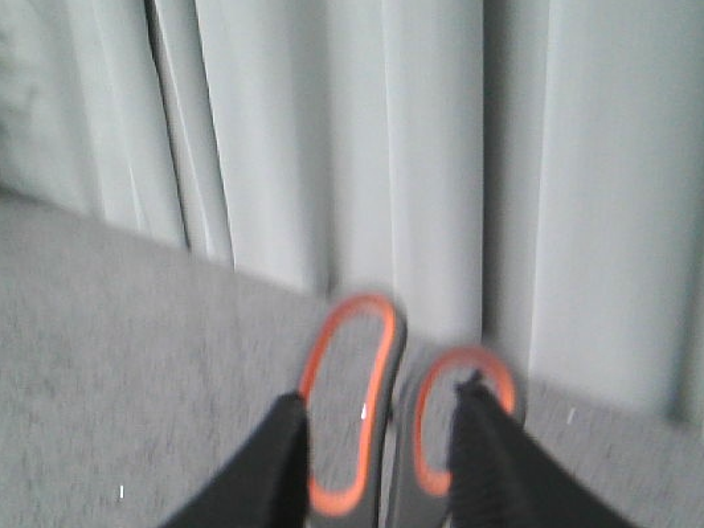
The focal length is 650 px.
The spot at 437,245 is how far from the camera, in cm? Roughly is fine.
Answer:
Around 48 centimeters
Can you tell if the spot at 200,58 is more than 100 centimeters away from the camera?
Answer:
No
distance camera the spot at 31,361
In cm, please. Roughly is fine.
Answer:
Around 49 centimeters
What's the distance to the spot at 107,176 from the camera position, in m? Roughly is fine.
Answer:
Around 0.73 meters
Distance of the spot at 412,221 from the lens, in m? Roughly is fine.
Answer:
Around 0.48 meters
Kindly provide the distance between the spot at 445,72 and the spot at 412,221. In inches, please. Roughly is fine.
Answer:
Around 4 inches
